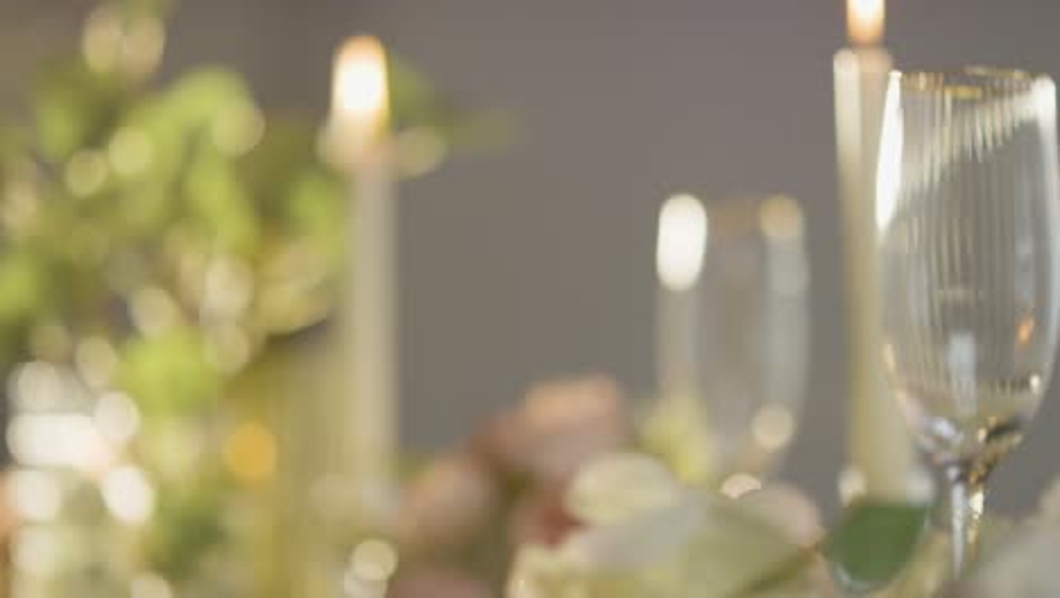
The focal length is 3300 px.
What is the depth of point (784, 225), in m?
1.71
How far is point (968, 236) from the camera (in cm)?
106.7
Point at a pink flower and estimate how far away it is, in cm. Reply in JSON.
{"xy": [558, 429], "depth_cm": 149.7}
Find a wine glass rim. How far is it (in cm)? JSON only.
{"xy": [970, 80], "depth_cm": 106.8}
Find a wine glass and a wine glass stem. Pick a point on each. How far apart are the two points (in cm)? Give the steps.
Wine glass: pixel (734, 343), depth ≈ 167.9 cm
Wine glass stem: pixel (963, 517), depth ≈ 105.5 cm
Gap across the image ≈ 5.9 cm
Depth gap = 167.9 − 105.5 = 62.4 cm
Straight-line distance = √(gap across the image² + depth gap²) = √(5.9² + 62.4²) = 62.7 cm
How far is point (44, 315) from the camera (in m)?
1.82
